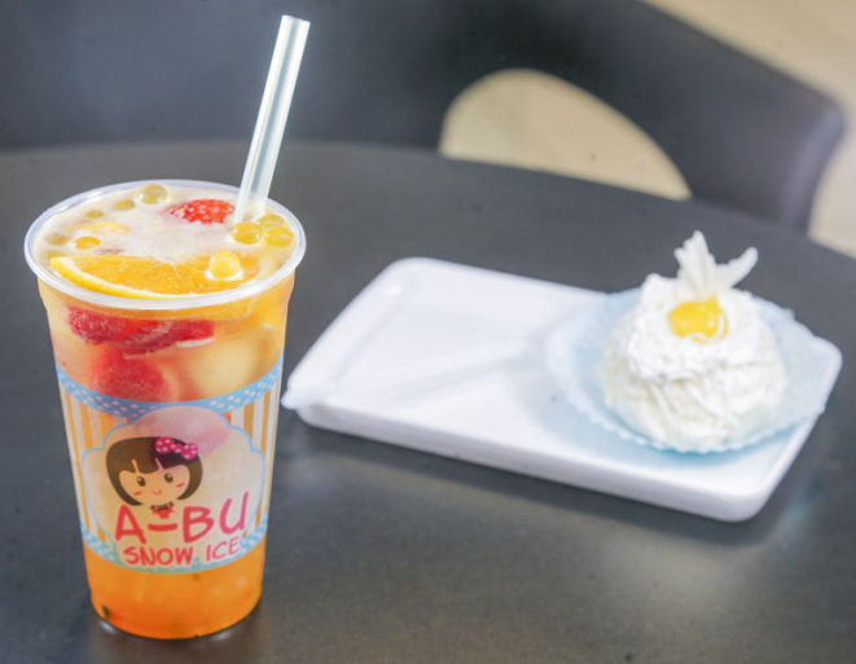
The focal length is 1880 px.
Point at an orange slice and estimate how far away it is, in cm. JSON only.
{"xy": [149, 276], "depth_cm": 60.4}
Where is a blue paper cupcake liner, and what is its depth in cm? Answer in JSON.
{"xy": [606, 317], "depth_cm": 86.6}
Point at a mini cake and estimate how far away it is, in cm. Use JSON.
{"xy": [693, 356], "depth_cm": 77.4}
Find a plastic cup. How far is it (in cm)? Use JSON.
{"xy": [172, 436], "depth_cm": 61.1}
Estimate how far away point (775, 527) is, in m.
0.749
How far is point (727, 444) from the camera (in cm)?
77.2
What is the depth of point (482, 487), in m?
0.758
